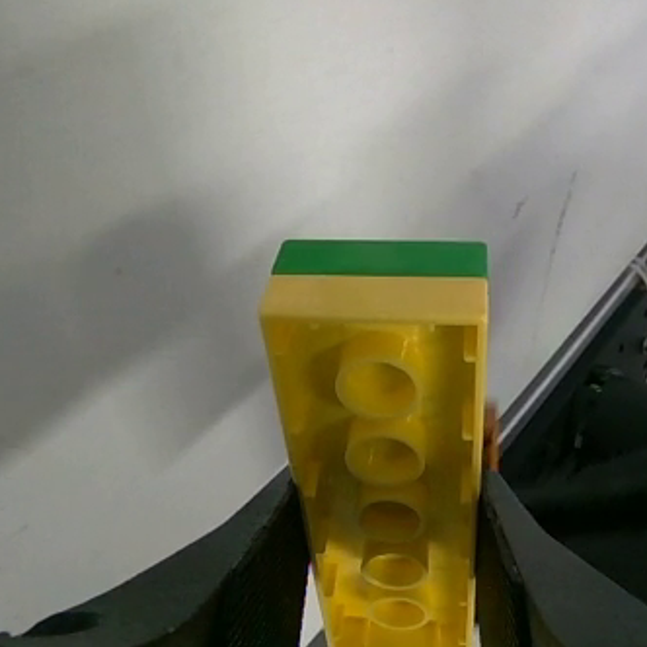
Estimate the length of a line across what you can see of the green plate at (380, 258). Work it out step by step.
Real span ≈ 2.9 cm
Edge pixels: (277, 257), (488, 259)
Span in the image = √((488 - 277)² + (259 - 257)²) = 211 px
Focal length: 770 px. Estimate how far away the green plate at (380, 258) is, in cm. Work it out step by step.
Depth = focal length · real span / span in the image = 770 · 2.9 / 211 = 10.6 cm
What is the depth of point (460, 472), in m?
0.121
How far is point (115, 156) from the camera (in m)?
0.171
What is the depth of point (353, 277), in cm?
10.3
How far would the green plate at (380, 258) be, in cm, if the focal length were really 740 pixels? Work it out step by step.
Depth = focal length · real span / span in the image = 740 · 2.9 / 211 = 10.2 cm
